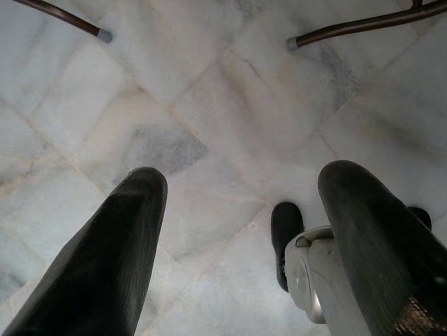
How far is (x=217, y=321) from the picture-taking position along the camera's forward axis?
650 millimetres

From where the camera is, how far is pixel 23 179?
698 mm

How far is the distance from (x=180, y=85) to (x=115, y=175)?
10.37 inches

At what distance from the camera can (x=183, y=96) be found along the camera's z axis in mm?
663

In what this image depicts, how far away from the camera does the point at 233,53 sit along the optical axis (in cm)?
65.7

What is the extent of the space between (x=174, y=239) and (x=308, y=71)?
1.618 ft

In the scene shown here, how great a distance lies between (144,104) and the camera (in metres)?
0.671

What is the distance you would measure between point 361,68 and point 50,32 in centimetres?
74.6

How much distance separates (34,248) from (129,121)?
39.2cm

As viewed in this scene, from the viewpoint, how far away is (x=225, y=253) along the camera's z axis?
0.650m

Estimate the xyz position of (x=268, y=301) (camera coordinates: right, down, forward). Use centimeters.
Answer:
(9.6, 30.1, 63.9)

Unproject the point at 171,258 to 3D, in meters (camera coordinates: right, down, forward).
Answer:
(-0.125, 0.209, 0.660)

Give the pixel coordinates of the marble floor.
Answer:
(230,105)

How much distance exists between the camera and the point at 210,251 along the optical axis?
0.653 meters

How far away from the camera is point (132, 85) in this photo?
67.4 cm
